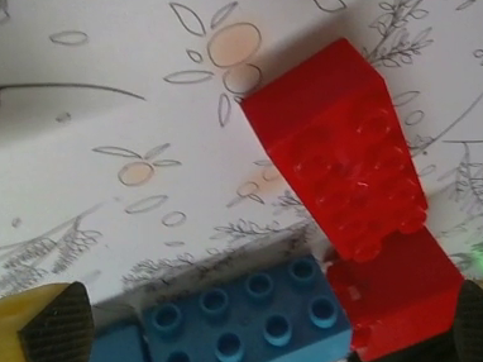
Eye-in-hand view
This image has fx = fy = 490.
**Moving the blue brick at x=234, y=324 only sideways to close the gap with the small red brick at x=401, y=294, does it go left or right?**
right

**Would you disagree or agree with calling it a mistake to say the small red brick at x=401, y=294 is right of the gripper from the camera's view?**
disagree

